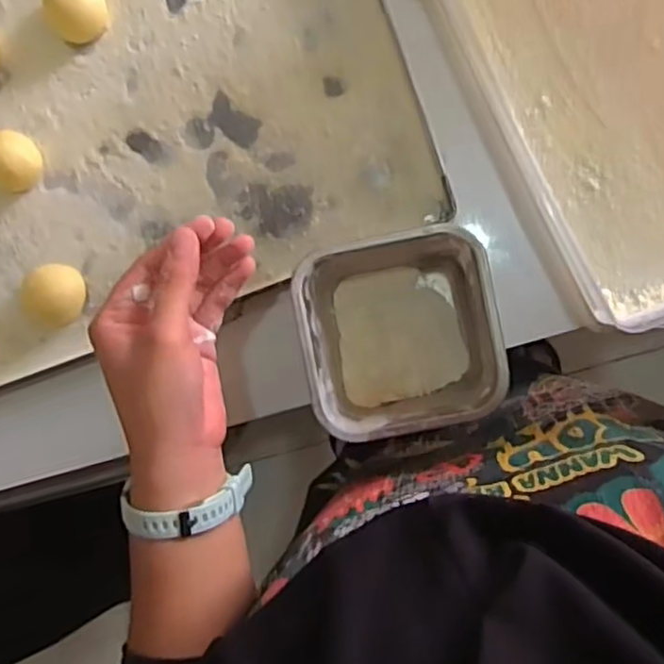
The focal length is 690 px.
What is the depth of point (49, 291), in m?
0.489
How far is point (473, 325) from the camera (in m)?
0.408
